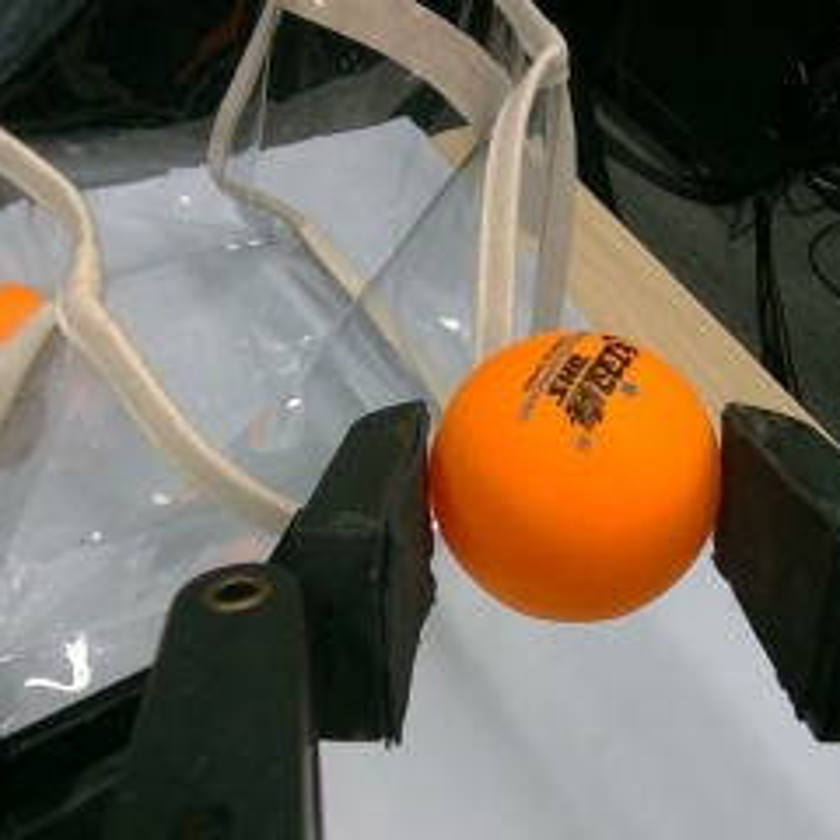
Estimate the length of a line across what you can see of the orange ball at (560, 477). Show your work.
Physical span ≈ 3.5 cm
Edge pixels: (432, 477), (719, 477)
Apparent span = 719 - 432 = 287 px
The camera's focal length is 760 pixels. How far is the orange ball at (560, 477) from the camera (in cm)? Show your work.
Depth = focal length × physical span / apparent span = 760 × 3.5 / 287 = 9.3 cm
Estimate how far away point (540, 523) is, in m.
0.085
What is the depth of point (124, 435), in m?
0.334
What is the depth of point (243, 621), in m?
0.063
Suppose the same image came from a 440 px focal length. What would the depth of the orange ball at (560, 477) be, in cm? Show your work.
Depth = focal length × physical span / apparent span = 440 × 3.5 / 287 = 5.4 cm
